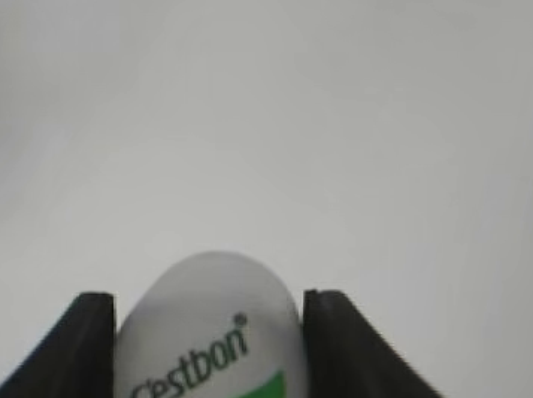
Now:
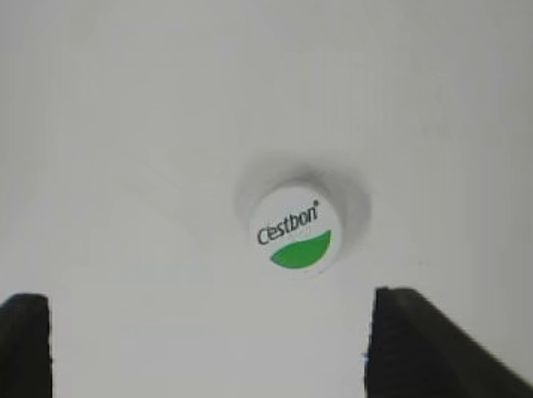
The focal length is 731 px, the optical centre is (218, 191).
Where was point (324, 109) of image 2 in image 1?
[449, 193]
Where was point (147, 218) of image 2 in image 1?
[249, 228]
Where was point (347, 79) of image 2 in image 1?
[479, 174]
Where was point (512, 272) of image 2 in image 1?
out of view
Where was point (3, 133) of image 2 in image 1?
[138, 104]
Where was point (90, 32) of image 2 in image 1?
[257, 42]
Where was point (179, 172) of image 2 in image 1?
[295, 199]
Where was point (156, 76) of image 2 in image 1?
[305, 107]
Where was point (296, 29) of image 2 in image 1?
[452, 113]
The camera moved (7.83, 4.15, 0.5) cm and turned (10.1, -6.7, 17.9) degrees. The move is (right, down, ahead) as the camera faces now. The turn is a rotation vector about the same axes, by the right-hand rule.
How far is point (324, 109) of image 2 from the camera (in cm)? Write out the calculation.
In image 1: (449, 193)
Lens distortion: small
Corrected for the turn = (449, 193) rotated by (-10.1, 6.7, -17.9) degrees = (557, 235)
Disparity in x = 557 - 324 = 233 px
Pixels from centre = 557 - 218 = 339 px
Depth = (focal length * move right - pixels from centre * move ahead) / disparity = (731 * 7.83 - 339 * 0.5) / 233 = (5723.73 - 169.5) / 233 = 5554.23 / 233 = 23.8 cm
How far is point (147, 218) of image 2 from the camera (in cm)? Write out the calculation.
In image 1: (249, 228)
Lens distortion: small
Corrected for the turn = (249, 228) rotated by (-10.1, 6.7, -17.9) degrees = (367, 334)
Disparity in x = 367 - 147 = 220 px
Pixels from centre = 367 - 218 = 149 px
Depth = (focal length * move right - pixels from centre * move ahead) / disparity = (731 * 7.83 - 149 * 0.5) / 220 = (5723.73 - 74.5) / 220 = 5649.23 / 220 = 25.7 cm
